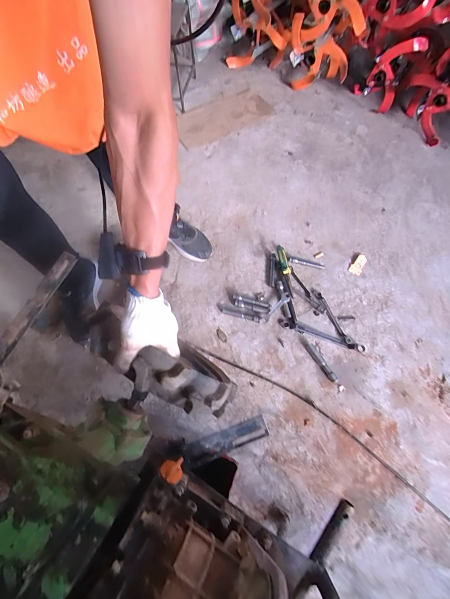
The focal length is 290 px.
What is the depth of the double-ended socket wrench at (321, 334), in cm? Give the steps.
Edges: (278, 320), (365, 347)
Actual size across the view ≈ 28.3 cm
Apparent size = √((365 − 278)² + (347 − 320)²) = 91 px
Distance from the camera = focal length × actual size ÷ apparent size = 290 × 28.3 ÷ 91 = 90.2 cm
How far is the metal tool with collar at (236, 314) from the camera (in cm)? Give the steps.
Edges: (216, 306), (261, 318)
Actual size across the view ≈ 14.9 cm
Apparent size = √((261 − 216)² + (318 − 306)²) = 47 px
Distance from the camera = focal length × actual size ÷ apparent size = 290 × 14.9 ÷ 47 = 91.9 cm
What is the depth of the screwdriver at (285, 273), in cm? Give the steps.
Edges: (278, 245), (292, 298)
Actual size across the view ≈ 18.6 cm
Apparent size = √((292 − 278)² + (298 − 245)²) = 55 px
Distance from the camera = focal length × actual size ÷ apparent size = 290 × 18.6 ÷ 55 = 98.1 cm
